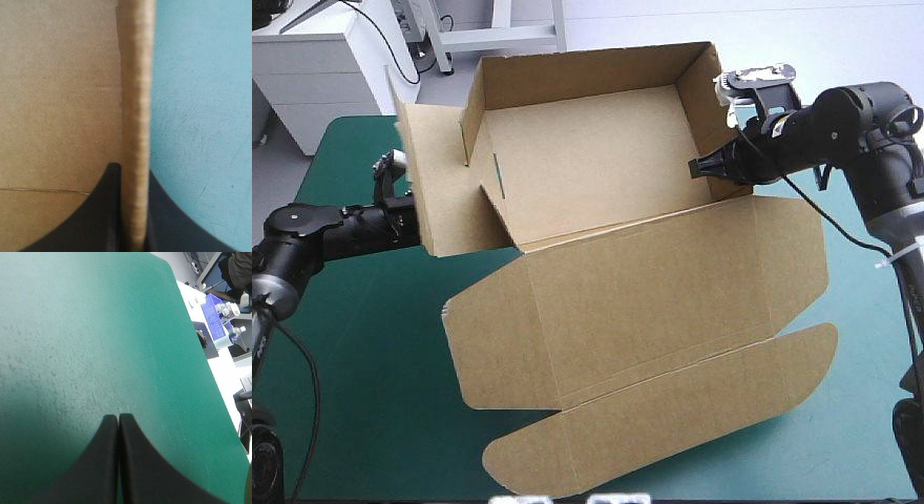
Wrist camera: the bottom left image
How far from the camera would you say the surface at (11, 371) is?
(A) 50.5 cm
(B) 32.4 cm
(B)
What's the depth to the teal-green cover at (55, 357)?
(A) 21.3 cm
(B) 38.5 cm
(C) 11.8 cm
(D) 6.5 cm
(B)
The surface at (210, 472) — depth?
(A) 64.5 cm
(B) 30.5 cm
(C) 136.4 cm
(A)
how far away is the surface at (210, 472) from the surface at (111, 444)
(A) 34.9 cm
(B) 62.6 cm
(B)
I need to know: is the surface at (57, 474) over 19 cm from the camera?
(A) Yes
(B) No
(A)
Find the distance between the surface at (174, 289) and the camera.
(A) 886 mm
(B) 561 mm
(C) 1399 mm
(A)
